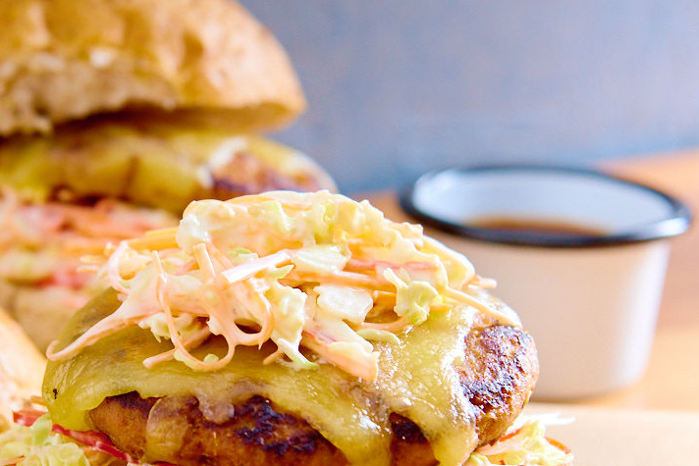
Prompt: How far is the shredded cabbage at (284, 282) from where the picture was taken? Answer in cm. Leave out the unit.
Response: 34

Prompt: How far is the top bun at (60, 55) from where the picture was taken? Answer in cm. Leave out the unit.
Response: 51

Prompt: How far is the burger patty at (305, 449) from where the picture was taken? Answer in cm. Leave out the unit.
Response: 33

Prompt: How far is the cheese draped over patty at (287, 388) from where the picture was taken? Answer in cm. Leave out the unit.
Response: 33

